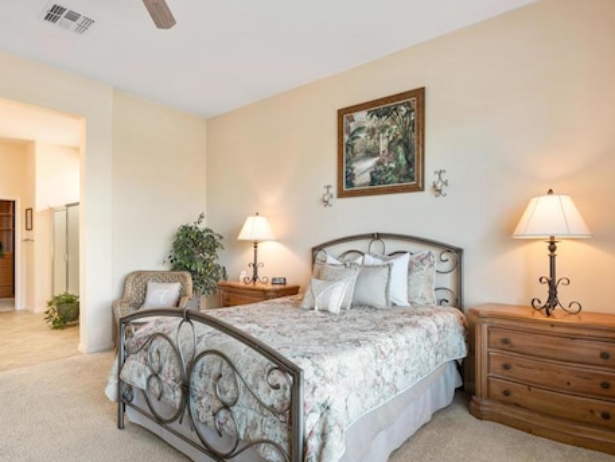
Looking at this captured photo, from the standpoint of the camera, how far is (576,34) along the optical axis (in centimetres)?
293

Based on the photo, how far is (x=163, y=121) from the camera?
5.28m

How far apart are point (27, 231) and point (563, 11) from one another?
845 cm

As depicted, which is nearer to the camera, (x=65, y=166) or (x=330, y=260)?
(x=330, y=260)

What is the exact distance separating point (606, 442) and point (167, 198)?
5108 mm

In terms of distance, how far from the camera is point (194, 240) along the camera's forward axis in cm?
515

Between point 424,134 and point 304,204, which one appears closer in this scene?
point 424,134

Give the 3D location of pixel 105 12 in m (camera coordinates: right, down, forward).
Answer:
(-1.65, -1.77, 3.12)

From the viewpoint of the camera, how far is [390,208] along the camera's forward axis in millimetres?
3818

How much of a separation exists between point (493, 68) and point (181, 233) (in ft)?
13.3

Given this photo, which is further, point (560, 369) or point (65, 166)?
point (65, 166)

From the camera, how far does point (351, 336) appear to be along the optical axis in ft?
7.23

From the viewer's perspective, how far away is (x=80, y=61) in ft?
12.9

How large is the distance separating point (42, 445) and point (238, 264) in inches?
126

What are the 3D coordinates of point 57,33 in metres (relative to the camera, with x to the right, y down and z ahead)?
(-2.25, -1.77, 3.42)

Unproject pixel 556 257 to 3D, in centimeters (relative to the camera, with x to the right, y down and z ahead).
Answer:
(186, 21, 292)

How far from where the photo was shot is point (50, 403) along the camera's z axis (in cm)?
289

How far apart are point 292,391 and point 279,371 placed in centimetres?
12

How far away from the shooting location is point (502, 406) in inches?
104

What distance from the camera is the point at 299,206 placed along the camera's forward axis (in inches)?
181

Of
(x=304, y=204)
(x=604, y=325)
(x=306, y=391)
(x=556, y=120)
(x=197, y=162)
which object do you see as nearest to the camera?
(x=306, y=391)

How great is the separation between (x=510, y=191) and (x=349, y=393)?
2.27 metres

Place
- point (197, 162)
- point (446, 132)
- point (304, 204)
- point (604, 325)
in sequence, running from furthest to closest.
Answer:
point (197, 162)
point (304, 204)
point (446, 132)
point (604, 325)
